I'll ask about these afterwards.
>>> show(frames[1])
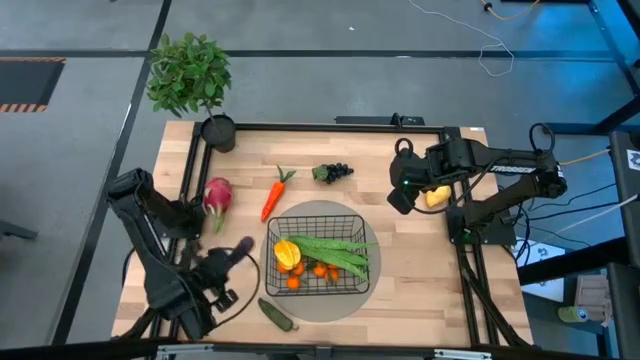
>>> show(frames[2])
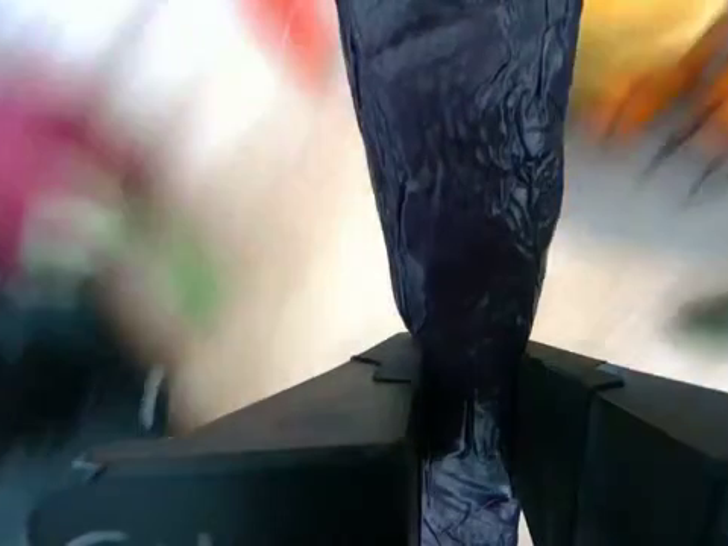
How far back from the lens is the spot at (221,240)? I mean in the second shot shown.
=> 31.4 cm
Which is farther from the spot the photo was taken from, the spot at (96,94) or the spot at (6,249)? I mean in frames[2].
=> the spot at (96,94)
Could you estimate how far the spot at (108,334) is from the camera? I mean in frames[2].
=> 30.6 cm
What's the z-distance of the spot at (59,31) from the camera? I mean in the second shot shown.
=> 36.0 cm
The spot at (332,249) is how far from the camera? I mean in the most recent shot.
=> 29.5 cm
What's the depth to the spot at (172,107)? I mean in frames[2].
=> 33.3 cm
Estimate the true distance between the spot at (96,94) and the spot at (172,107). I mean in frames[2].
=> 5.7 cm
